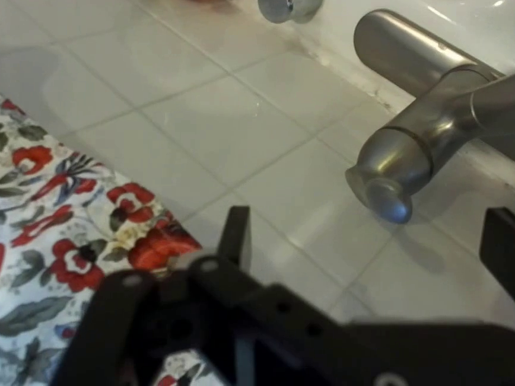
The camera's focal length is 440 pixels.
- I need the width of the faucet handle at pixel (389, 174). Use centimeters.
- 4.5 centimeters
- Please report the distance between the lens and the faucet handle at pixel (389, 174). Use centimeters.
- 28.3 centimeters
